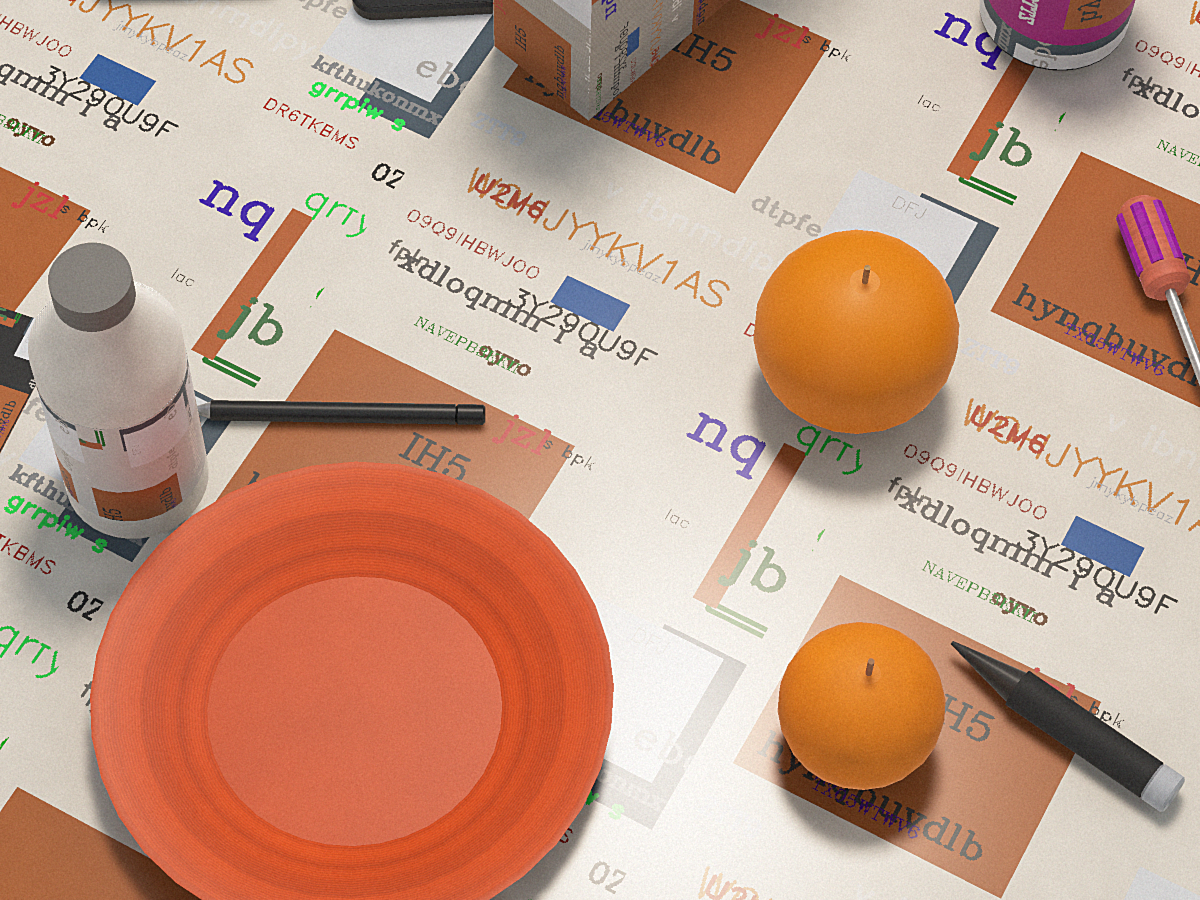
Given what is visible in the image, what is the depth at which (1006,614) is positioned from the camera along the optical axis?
3.928 feet

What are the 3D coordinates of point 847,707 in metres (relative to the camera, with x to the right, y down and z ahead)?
(0.091, 0.095, 1.116)

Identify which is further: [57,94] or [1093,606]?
[57,94]

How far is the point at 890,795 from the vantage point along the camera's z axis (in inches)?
45.62

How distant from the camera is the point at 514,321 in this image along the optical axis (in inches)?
49.57

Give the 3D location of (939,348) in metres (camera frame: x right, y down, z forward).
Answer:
(0.133, -0.040, 1.190)

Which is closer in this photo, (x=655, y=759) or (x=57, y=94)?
(x=655, y=759)

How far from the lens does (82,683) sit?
117.5 cm

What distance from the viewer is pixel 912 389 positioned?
118.8 cm

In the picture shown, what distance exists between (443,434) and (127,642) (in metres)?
0.157

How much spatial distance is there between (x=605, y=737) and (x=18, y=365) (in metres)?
0.296

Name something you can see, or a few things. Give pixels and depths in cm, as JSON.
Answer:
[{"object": "pen", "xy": [343, 412], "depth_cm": 122.7}, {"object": "bottle", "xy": [117, 396], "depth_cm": 111.5}]

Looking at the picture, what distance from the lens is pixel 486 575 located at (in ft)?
3.901

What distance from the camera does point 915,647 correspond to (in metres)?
1.136

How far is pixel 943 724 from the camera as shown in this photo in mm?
1174

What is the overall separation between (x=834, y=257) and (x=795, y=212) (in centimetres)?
10.1

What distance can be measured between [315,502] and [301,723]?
91 millimetres
